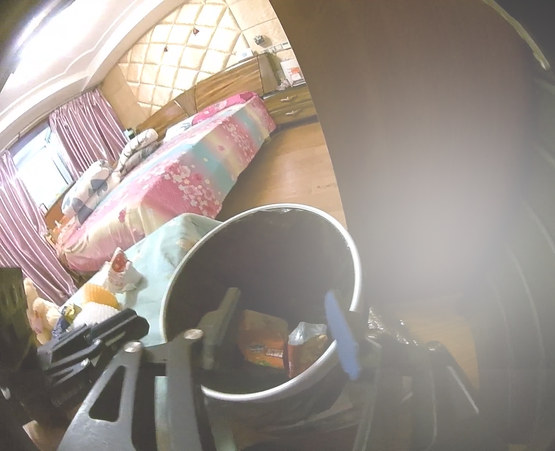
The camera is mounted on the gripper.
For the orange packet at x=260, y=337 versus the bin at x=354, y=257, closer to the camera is the bin.
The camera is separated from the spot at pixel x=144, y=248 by 13 inches.
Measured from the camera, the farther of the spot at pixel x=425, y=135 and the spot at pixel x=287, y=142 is the spot at pixel x=287, y=142.
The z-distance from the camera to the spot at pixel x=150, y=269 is 11 inches.
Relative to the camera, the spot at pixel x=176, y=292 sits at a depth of 8 inches.
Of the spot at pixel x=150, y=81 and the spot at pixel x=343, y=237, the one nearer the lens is the spot at pixel x=343, y=237.
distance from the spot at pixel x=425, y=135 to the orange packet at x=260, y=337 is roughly 13 inches
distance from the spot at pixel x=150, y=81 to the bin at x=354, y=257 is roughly 117 inches
